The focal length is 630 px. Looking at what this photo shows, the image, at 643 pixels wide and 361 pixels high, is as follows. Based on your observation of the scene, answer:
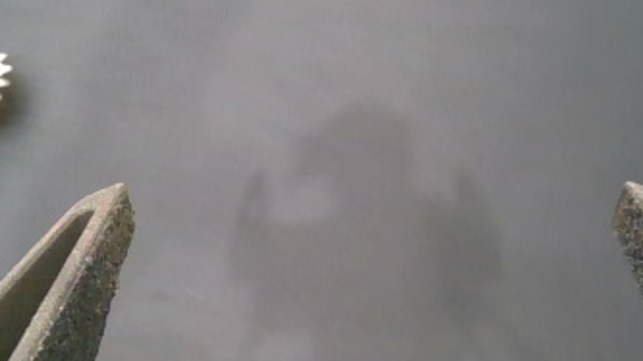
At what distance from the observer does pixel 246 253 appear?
306mm

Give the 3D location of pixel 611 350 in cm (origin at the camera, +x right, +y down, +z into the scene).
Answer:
(13.8, 8.1, 29.4)

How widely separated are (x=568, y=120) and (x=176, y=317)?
0.739ft

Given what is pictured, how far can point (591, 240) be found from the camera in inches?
12.30

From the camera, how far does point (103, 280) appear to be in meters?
0.106

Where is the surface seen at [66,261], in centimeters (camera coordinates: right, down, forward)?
(-4.1, 1.3, 10.0)

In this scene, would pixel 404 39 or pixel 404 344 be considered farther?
pixel 404 39

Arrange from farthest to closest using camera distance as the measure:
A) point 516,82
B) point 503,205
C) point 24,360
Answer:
1. point 516,82
2. point 503,205
3. point 24,360

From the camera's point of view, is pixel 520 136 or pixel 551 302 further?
pixel 520 136

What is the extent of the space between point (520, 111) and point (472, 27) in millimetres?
55

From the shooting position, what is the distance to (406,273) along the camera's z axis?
30.5cm

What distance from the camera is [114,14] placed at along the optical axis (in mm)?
351

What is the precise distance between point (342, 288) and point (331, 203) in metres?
0.043

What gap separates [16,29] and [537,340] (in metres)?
0.317

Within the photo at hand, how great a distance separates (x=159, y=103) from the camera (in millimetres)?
333

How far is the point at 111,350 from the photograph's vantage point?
0.947 ft

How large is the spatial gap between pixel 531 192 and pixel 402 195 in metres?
0.066

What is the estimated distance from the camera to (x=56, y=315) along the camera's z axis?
87 mm

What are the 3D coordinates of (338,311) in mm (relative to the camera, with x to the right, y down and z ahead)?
(8, 63, 297)

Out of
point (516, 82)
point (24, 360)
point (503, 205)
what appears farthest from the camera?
point (516, 82)

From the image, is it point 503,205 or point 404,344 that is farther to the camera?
point 503,205

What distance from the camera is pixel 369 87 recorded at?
13.34 inches

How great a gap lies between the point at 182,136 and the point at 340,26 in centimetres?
10.6
